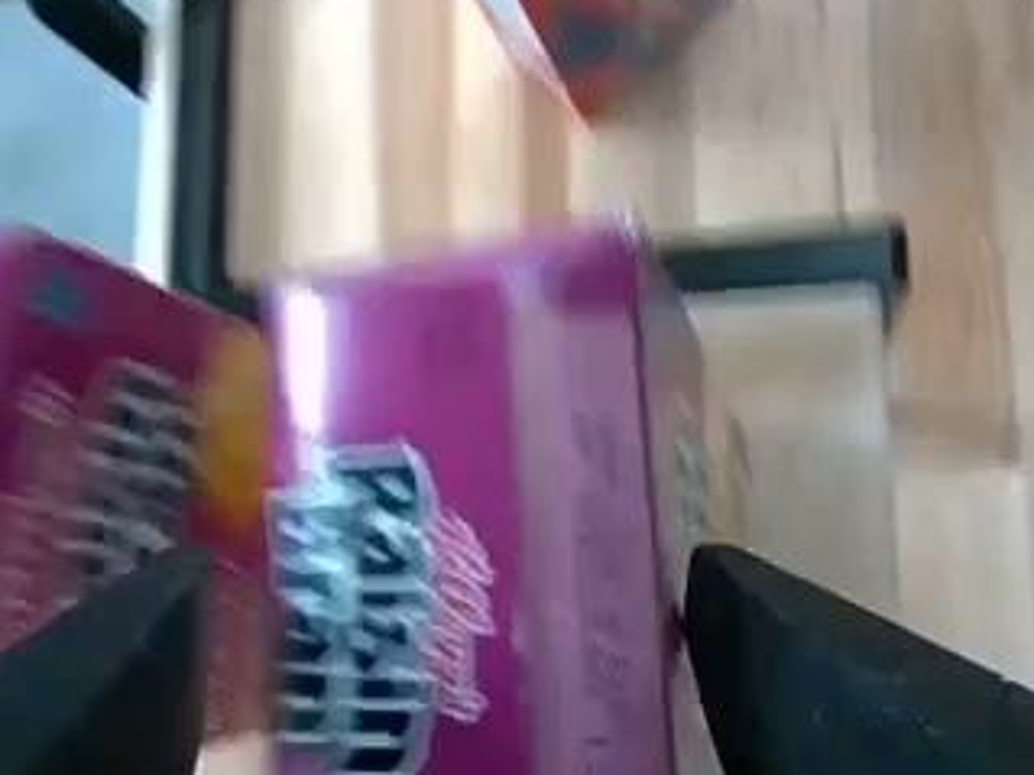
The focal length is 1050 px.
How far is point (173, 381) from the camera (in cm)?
15.9
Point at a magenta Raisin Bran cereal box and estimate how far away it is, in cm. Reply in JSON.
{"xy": [487, 374], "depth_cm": 9.1}
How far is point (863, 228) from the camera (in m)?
0.169
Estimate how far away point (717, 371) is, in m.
0.205
